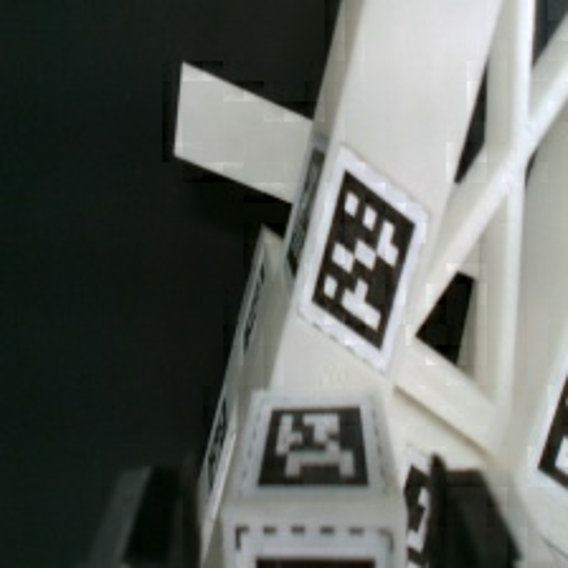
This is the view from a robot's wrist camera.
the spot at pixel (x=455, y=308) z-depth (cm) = 20.7
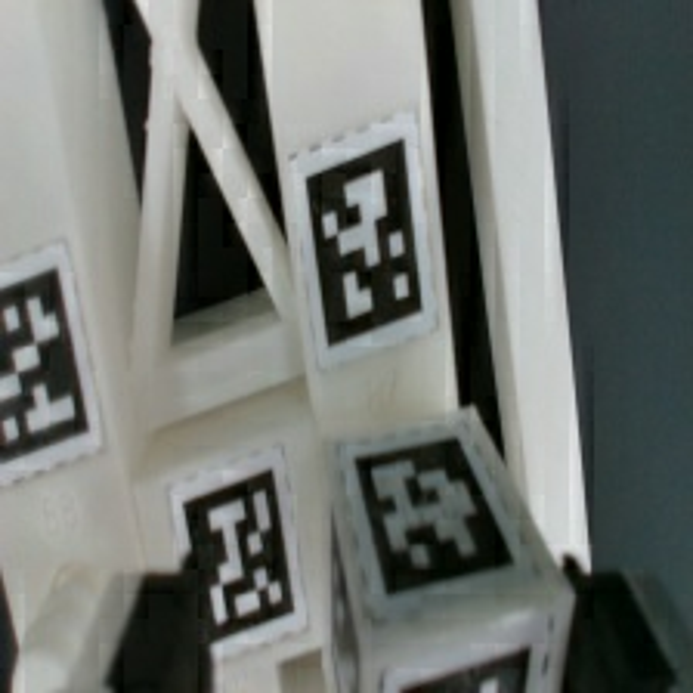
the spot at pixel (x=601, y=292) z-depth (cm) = 19.8
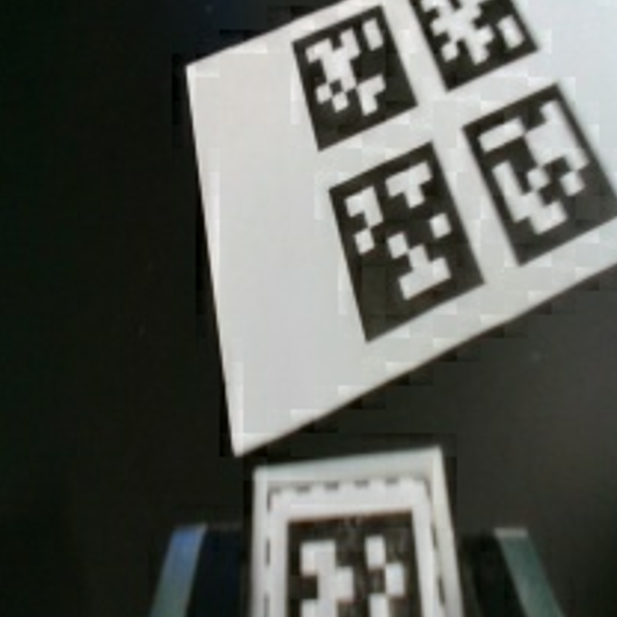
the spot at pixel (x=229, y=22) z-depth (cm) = 24.7
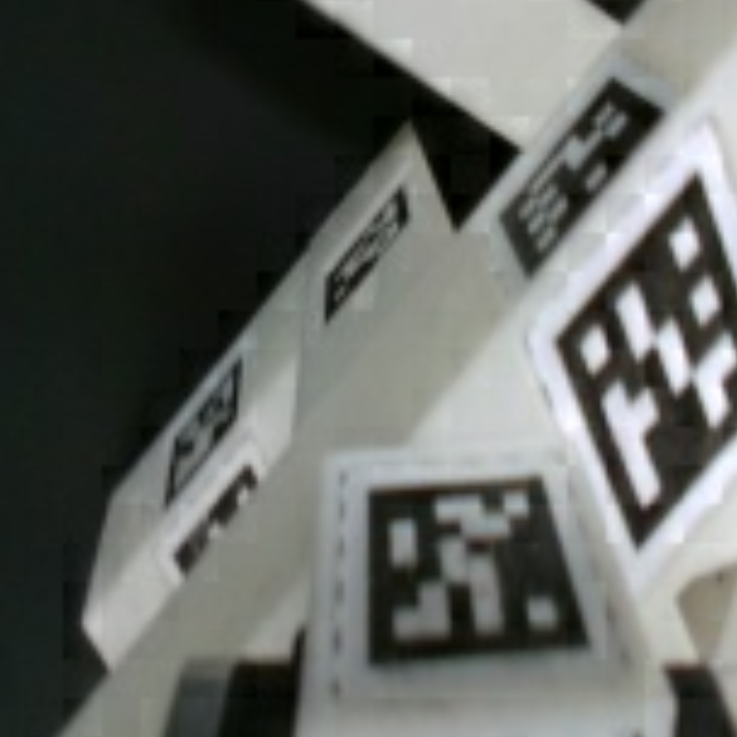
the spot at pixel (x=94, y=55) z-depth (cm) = 18.0
